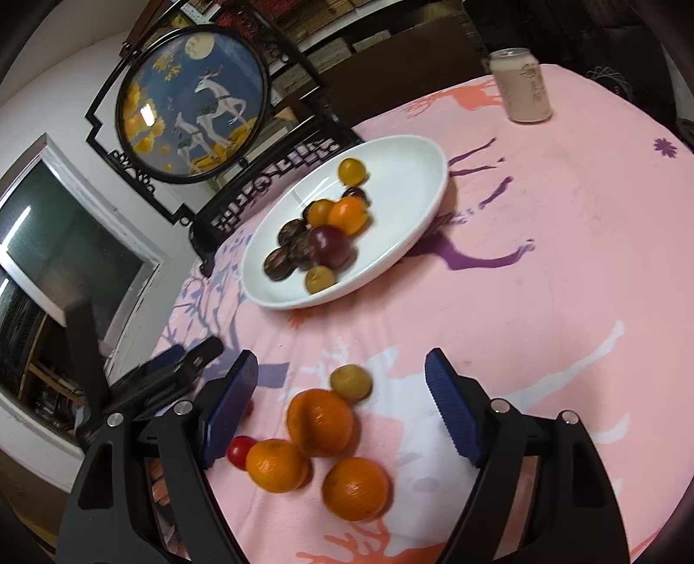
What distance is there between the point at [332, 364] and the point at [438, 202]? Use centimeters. 14.4
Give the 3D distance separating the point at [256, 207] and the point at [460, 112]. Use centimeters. 40.9
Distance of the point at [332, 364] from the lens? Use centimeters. 19.3
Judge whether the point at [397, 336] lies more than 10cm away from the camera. Yes
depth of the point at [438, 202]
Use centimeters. 18.3
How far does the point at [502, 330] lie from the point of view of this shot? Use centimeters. 13.5
